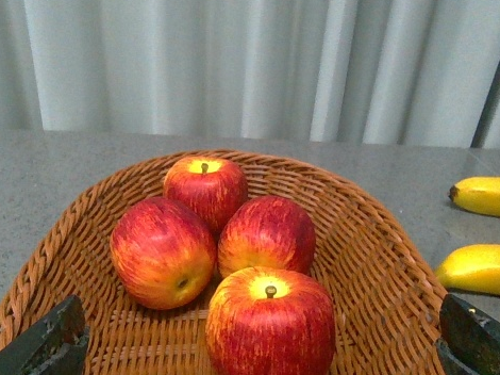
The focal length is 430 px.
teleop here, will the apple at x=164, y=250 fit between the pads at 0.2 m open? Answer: Yes.
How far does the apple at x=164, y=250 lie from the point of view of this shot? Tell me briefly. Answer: 0.262 m from the camera.
